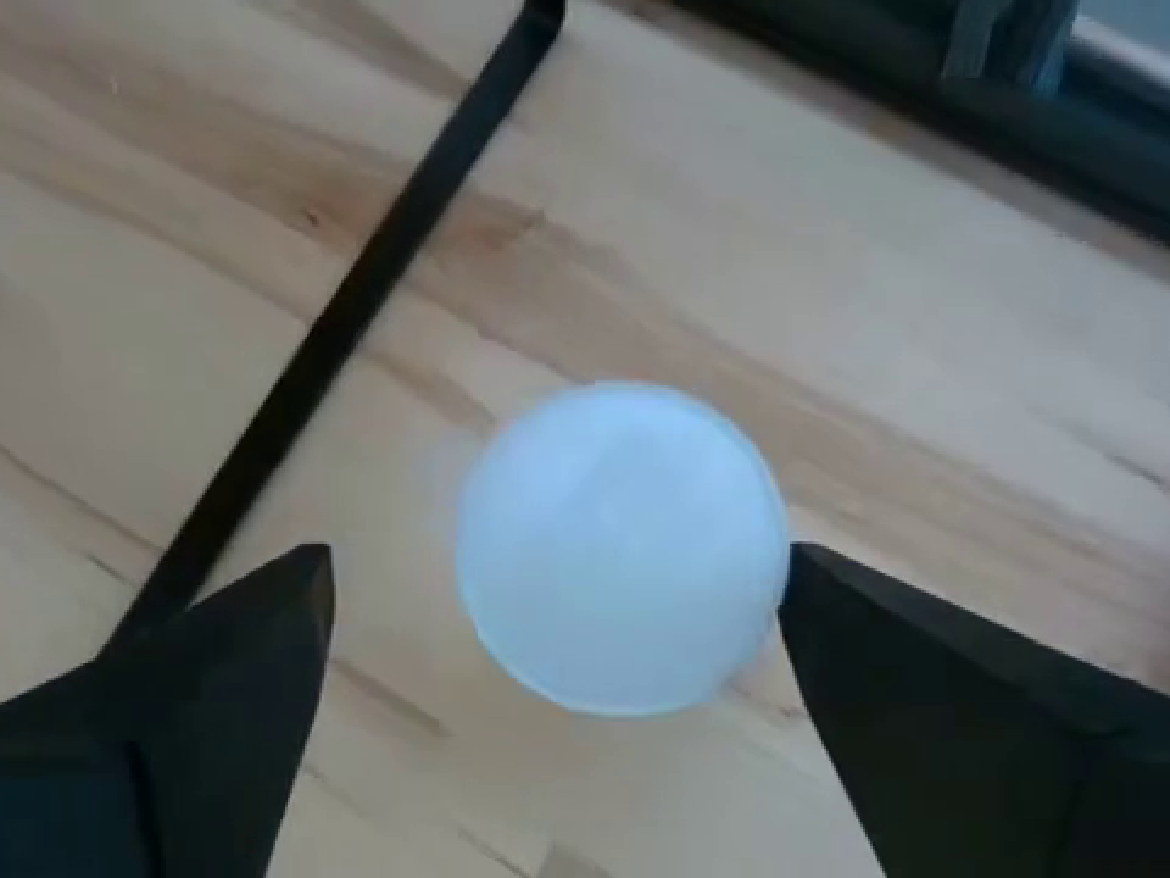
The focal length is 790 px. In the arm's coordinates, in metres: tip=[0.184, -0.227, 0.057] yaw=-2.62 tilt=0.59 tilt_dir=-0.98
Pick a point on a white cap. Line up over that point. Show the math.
White cap: at (622, 547)
Spot straight below the gripper: (563, 580)
Offset right in the picture ≈ 0.008 m
Offset up in the picture ≈ 0.004 m
Picture right, in the arm's axes = (cos(yaw), sin(yaw)) = (cos(-2.62), sin(-2.62)) = (-0.867, -0.498)
Picture up, in the arm's axes = (-sin(yaw), cos(yaw)) = (0.498, -0.867)
Move = offset right * picture right + offset up * picture up = 0.008 * (-0.867, -0.498) + 0.004 * (0.498, -0.867) = (-0.005, -0.007) m
Target = tip + move = (0.184, -0.227) + (-0.005, -0.007) = (0.179, -0.234) m
Distance to move = sqrt((-0.005)^2 + (-0.007)^2) = 0.009 m
Lined up before the move (within 0.02 m)? 0.009 < 0.02, so yes
